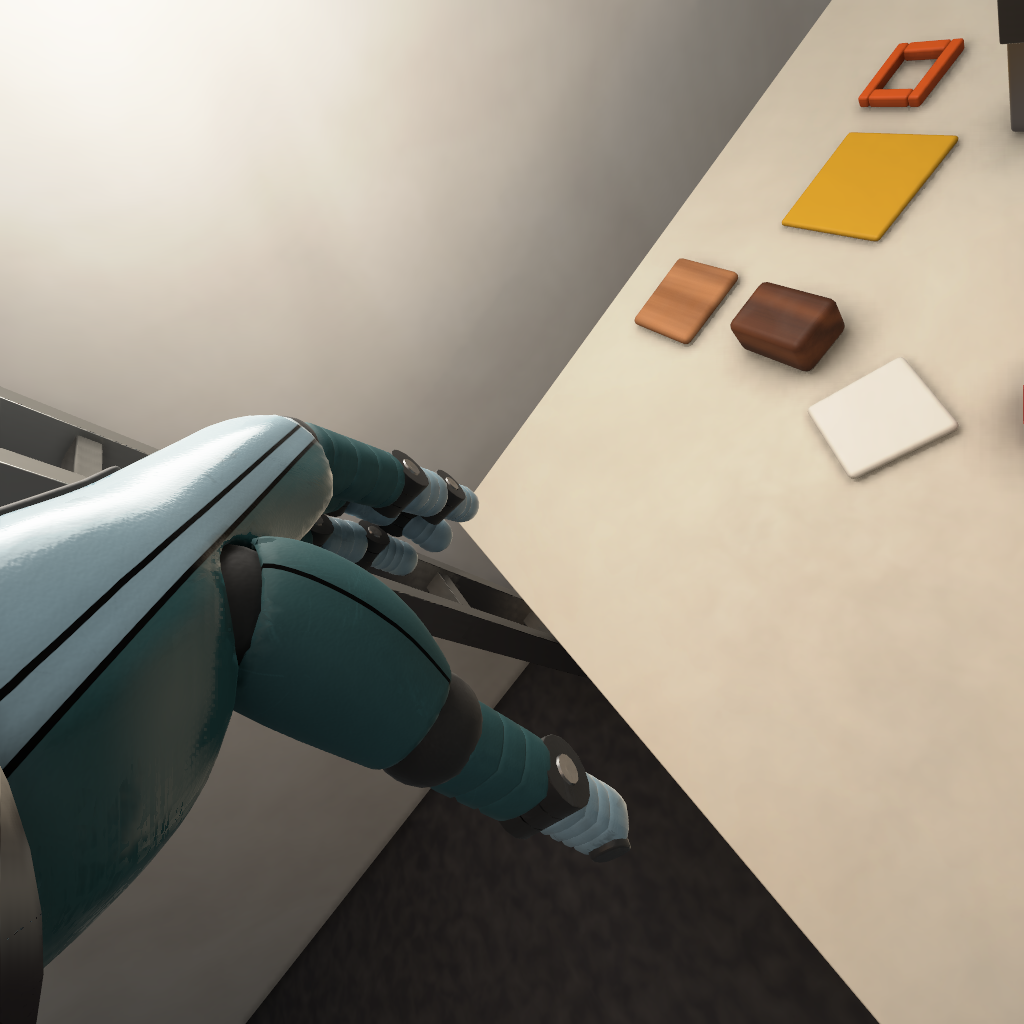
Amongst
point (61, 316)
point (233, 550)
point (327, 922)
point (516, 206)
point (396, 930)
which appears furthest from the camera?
point (327, 922)

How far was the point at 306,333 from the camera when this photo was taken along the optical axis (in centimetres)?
87.0

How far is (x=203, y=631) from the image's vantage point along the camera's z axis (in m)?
0.065

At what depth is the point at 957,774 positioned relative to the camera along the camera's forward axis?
0.409m

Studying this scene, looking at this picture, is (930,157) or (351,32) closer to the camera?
(930,157)

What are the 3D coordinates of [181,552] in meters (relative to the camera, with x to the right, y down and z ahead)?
(-0.039, 0.005, 0.068)

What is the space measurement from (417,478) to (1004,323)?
57.9cm

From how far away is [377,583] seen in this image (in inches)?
3.43

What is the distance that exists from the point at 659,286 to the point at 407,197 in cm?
39.8

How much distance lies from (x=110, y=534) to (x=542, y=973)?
5.261 ft

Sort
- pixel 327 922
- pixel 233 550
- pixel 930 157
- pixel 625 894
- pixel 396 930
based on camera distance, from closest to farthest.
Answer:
pixel 233 550 → pixel 930 157 → pixel 625 894 → pixel 396 930 → pixel 327 922

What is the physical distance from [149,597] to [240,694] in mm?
20

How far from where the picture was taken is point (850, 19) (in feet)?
2.348

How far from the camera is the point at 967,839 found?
1.293 feet

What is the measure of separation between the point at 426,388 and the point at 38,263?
53.6cm

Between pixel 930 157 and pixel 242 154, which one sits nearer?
pixel 930 157

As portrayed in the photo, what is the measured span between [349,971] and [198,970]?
0.401 metres

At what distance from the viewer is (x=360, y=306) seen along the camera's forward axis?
2.921 feet

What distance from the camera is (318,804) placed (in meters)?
1.457

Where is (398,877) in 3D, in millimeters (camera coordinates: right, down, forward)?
(-325, 1047, 1643)

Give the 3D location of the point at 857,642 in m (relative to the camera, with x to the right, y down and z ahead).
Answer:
(0.287, 0.108, 0.477)

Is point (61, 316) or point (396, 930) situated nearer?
point (61, 316)

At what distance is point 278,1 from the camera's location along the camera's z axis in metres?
0.670
